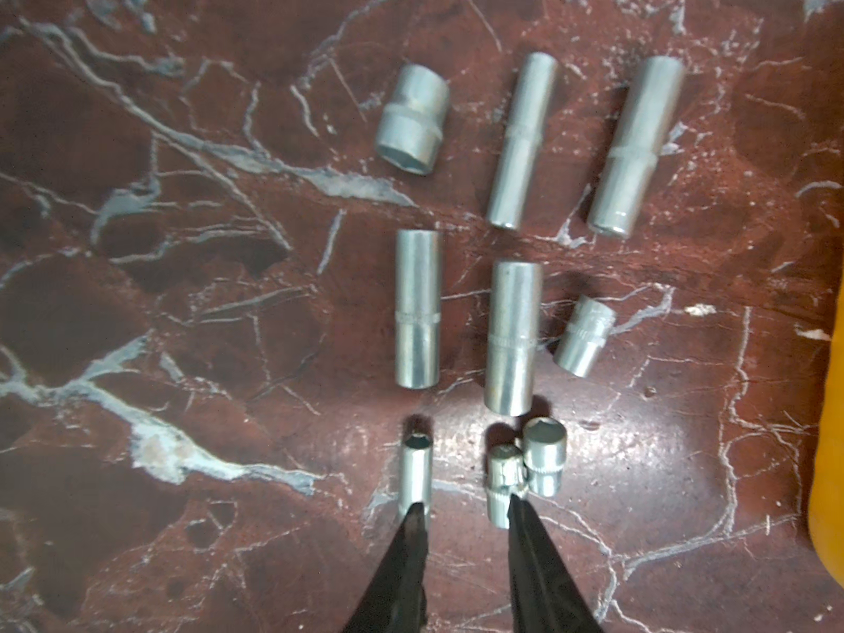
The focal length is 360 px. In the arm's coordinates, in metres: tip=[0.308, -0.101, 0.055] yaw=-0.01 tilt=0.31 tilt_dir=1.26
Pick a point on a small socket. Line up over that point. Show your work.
Small socket: pixel (415, 476)
Where the gripper would land: (459, 437)
Gap right in the picture ≈ -0.016 m
Gap up in the picture ≈ -0.009 m
Picture right, in the arm's axes = (cos(yaw), sin(yaw)) = (cos(-0.01), sin(-0.01)) = (1.000, -0.010)
Picture up, in the arm's axes = (-sin(yaw), cos(yaw)) = (0.010, 1.000)
Move = gap right × picture right + gap up × picture up = -0.016 × (1.000, -0.010) + (-0.009) × (0.010, 1.000) = (-0.016, -0.009) m
New position = tip + move = (0.308, -0.101) + (-0.016, -0.009) = (0.292, -0.110) m
Distance to move = √((-0.016)² + (-0.009)²) = 0.018 m
Lined up already (within 0.02 m)? 0.018 < 0.02, so yes
